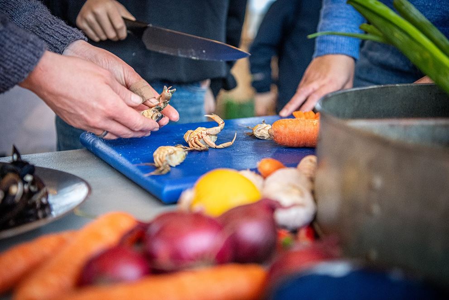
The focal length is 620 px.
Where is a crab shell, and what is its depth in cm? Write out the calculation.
Position in the image: (198, 133)
Endpoints: (185, 133), (217, 138)
Size in the image = √((217 − 185)² + (138 − 133)²) = 32 px
Physical size ≈ 4.7 cm
Distance = focal length × physical size / size in the image = 620 × 4.7 / 32 = 91.1 cm
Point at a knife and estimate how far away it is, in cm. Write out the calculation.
Position in the image: (183, 43)
Endpoints: (127, 28), (249, 55)
Size in the image = √((249 − 127)² + (55 − 28)²) = 125 px
Physical size ≈ 20.9 cm
Distance = focal length × physical size / size in the image = 620 × 20.9 / 125 = 103.7 cm
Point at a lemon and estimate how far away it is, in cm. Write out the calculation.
Position in the image: (223, 191)
Endpoints: (193, 198), (255, 187)
Size in the image = √((255 − 193)² + (198 − 187)²) = 63 px
Physical size ≈ 6.4 cm
Distance = focal length × physical size / size in the image = 620 × 6.4 / 63 = 63.0 cm
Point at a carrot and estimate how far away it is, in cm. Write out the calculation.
Position in the image: (296, 132)
Endpoints: (271, 131), (317, 133)
Size in the image = √((317 − 271)² + (133 − 131)²) = 46 px
Physical size ≈ 6.5 cm
Distance = focal length × physical size / size in the image = 620 × 6.5 / 46 = 87.6 cm
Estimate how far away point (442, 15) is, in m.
0.957
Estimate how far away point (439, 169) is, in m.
0.528
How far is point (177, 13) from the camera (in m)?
1.117
